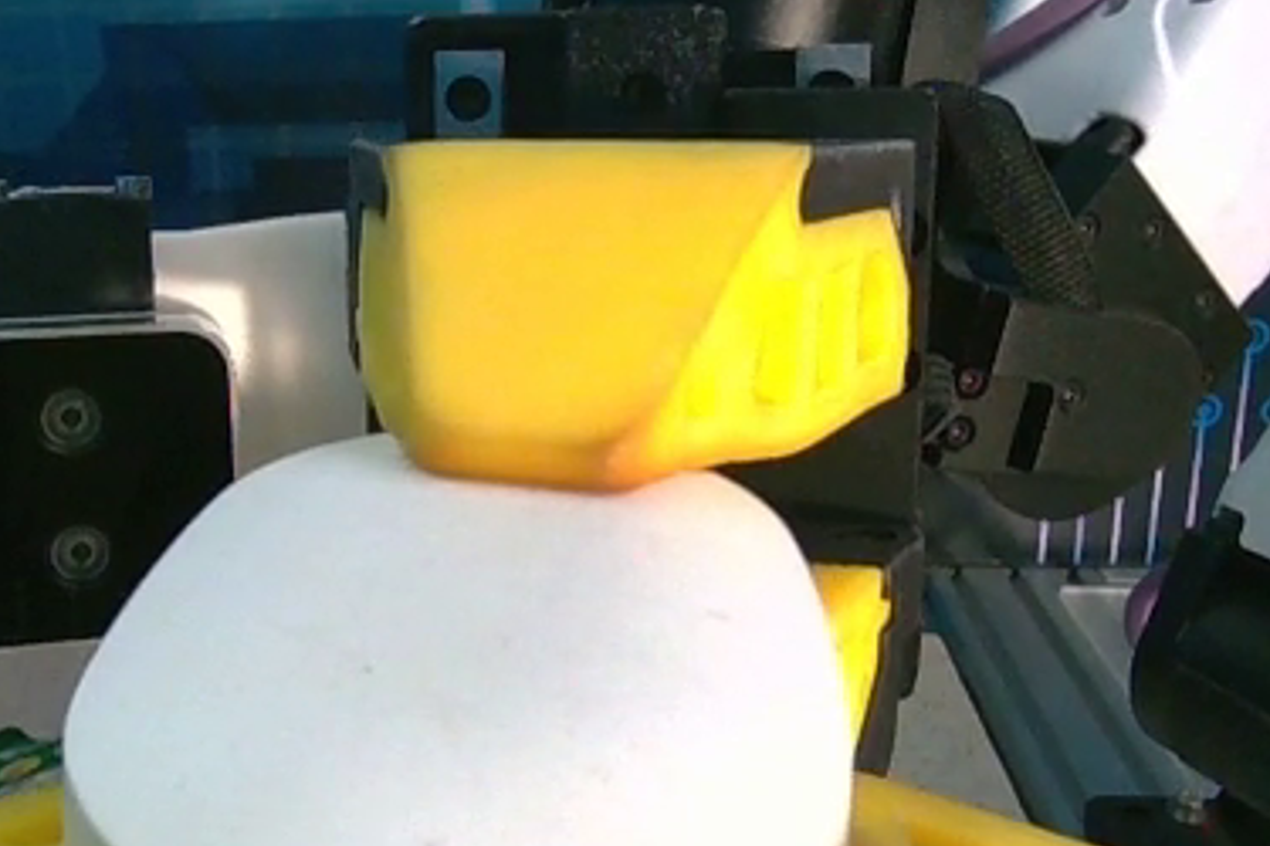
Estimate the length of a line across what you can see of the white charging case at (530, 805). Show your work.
Physical span ≈ 3.6 cm
Endpoints: (69, 805), (848, 805)
Span in the image = 848 - 69 = 779 px
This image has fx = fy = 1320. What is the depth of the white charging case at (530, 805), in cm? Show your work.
Distance = focal length * physical span / span in the image = 1320 * 3.6 / 779 = 6.1 cm
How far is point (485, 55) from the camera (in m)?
0.167
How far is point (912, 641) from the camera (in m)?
0.148
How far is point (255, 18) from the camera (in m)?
0.657
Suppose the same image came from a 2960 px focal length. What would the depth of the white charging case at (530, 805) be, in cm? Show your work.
Distance = focal length * physical span / span in the image = 2960 * 3.6 / 779 = 13.7 cm
